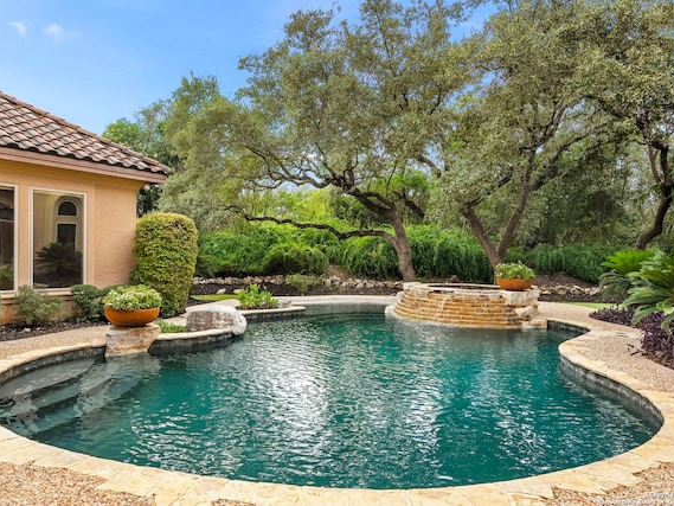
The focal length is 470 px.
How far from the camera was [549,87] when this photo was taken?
44.9 ft

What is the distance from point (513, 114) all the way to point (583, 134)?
9.72 ft

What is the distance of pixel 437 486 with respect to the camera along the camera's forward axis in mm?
3709

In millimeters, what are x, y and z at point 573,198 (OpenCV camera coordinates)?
(9719, -2242, 19858)

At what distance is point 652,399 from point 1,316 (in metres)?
10.3

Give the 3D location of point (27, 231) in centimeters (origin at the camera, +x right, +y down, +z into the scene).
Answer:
(-618, -43, 924)

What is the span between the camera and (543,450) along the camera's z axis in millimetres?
4453

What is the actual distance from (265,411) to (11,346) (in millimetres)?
4699

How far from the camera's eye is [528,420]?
5309 millimetres

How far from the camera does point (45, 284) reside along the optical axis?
9.50 m

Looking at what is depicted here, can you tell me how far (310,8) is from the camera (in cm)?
1673

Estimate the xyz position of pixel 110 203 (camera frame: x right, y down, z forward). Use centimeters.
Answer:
(-516, -113, 1061)

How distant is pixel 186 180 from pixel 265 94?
4295 millimetres

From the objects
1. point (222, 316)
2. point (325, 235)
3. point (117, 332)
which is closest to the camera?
point (117, 332)

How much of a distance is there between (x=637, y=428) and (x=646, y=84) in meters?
10.2

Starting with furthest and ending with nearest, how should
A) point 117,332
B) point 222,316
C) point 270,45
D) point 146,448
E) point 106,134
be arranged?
point 106,134, point 270,45, point 222,316, point 117,332, point 146,448

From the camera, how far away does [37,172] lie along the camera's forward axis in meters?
9.34

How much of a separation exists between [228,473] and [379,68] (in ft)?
49.0

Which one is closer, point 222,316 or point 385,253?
point 222,316

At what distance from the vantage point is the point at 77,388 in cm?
604

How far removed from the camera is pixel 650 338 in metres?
7.71

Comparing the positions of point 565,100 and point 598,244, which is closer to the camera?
point 565,100

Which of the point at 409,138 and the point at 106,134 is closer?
the point at 409,138
